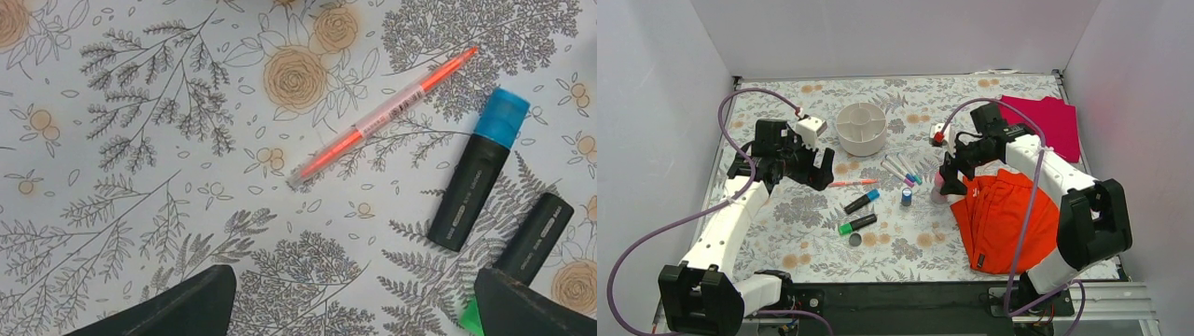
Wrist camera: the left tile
| the markers at pixel (476, 171) left-right relation to gripper | right |
| fingertip plane to the markers at pixel (476, 171) | 12.4 cm |
